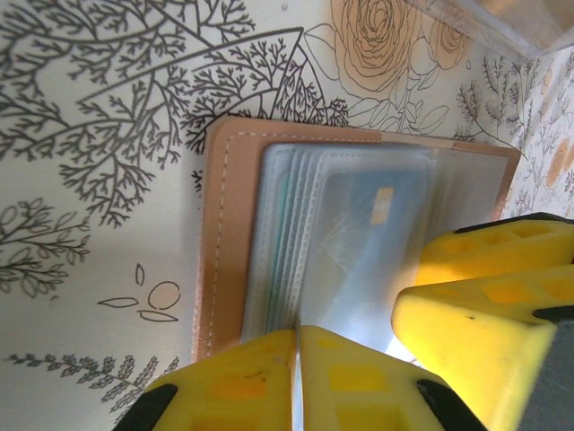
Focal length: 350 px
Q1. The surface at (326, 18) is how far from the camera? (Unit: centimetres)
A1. 8.3 centimetres from the camera.

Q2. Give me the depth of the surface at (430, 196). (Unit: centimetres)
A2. The camera is 12.9 centimetres from the surface at (430, 196).

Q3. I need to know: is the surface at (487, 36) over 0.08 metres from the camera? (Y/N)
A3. Y

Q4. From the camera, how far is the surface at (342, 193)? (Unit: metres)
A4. 0.092 metres from the camera.

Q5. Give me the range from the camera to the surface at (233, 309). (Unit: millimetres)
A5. It's 86 millimetres away.

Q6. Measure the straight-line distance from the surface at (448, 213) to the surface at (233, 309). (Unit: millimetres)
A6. Roughly 106 millimetres.

